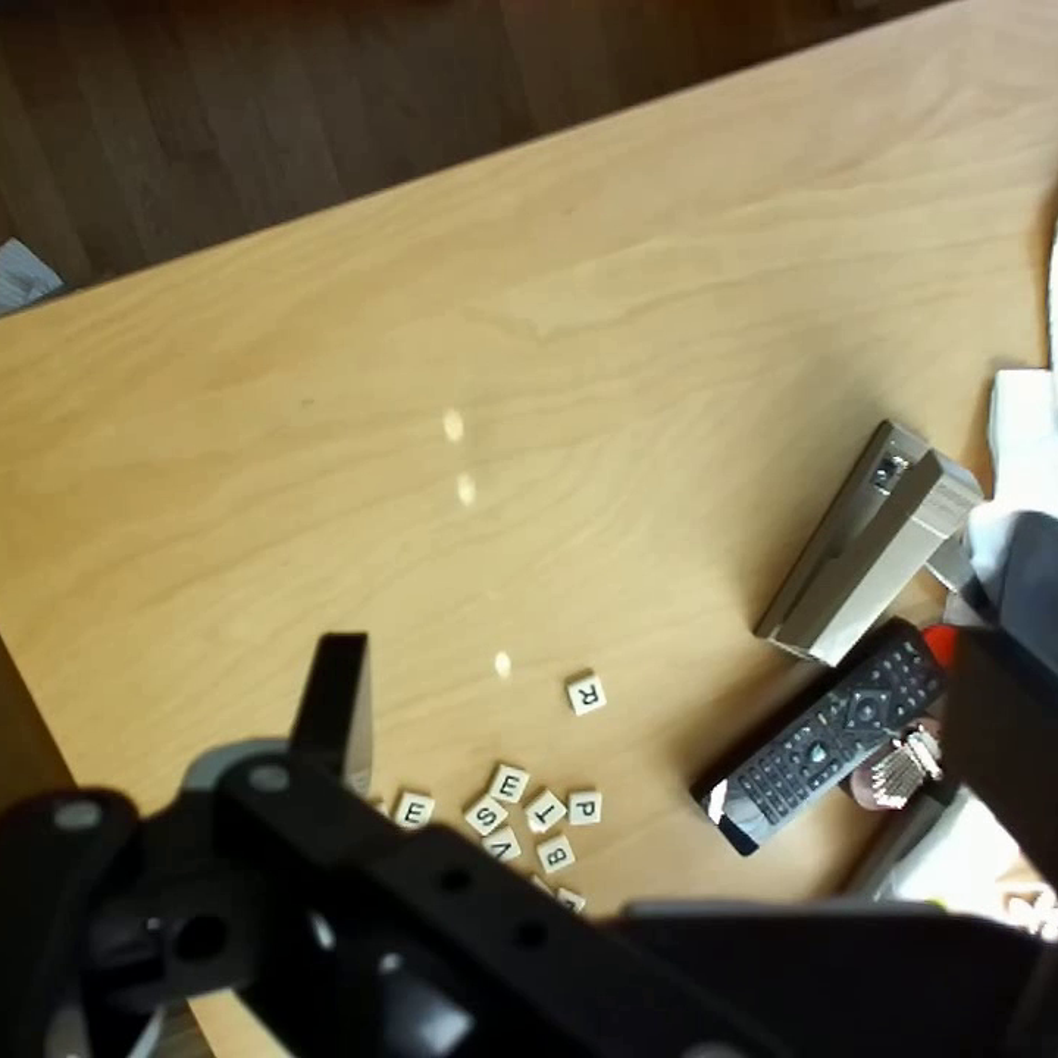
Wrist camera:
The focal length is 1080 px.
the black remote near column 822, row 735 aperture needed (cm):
5.3
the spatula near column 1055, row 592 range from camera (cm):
67.0
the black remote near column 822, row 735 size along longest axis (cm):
15.9
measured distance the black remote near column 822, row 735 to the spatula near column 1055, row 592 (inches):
7.5
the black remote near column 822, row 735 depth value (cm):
61.2
